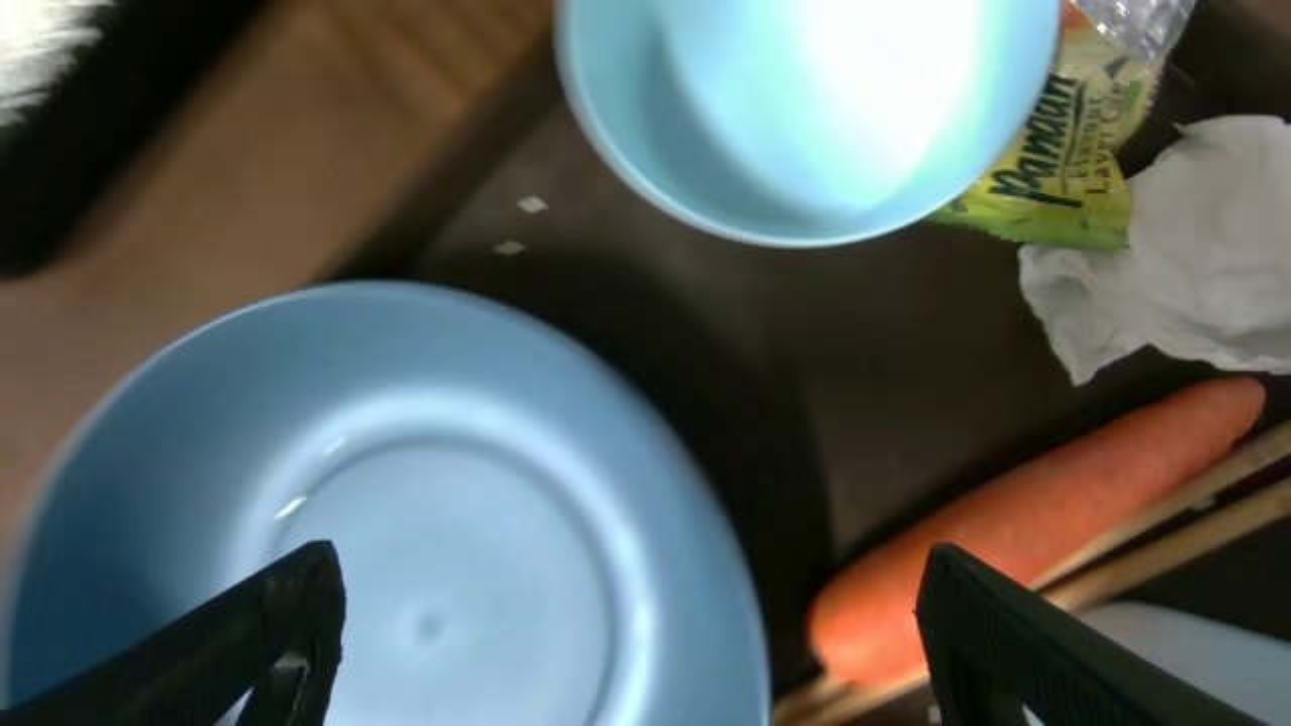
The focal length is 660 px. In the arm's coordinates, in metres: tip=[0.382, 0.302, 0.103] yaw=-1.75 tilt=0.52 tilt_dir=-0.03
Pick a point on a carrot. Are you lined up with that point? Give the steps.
Carrot: pixel (1064, 497)
Going straight down, the gripper lands at: (666, 510)
Gap right in the picture: about 0.107 m
Gap up in the picture: about 0.006 m
Picture right, in the arm's axes = (cos(yaw), sin(yaw)) = (cos(-1.75), sin(-1.75)) = (-0.178, -0.984)
Picture up, in the arm's axes = (-sin(yaw), cos(yaw)) = (0.984, -0.178)
Move = gap right * picture right + gap up * picture up = 0.107 * (-0.178, -0.984) + 0.006 * (0.984, -0.178) = (-0.013, -0.106) m
New position = tip + move = (0.382, 0.302) + (-0.013, -0.106) = (0.369, 0.196) m
Distance to move = sqrt((-0.013)^2 + (-0.106)^2) = 0.107 m
Lined up (within 0.02 m)? 0.107 >= 0.02, so no
